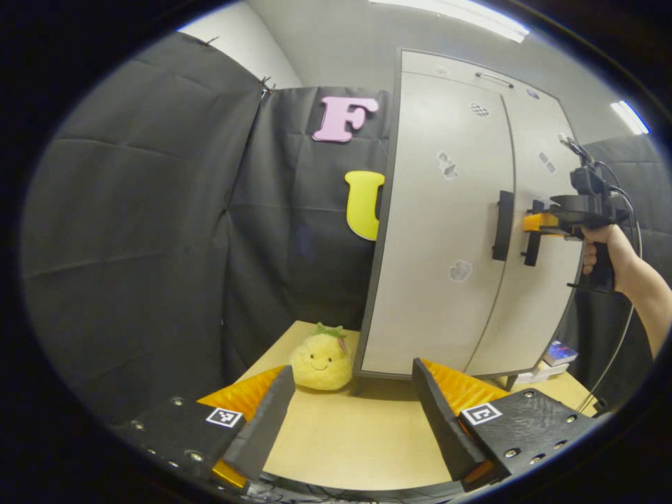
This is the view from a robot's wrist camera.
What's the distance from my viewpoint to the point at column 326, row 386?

Looks like 50.3 cm.

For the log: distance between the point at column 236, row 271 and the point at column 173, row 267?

I get 34.8 cm.

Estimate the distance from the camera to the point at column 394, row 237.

Around 42.0 cm.

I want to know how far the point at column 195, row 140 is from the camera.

I'd say 63.2 cm.

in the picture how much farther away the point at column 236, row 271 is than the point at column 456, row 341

Depth difference is 54.5 cm.

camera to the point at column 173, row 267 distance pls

Close to 64.1 cm.

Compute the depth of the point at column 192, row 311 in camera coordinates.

72.4 cm or so.

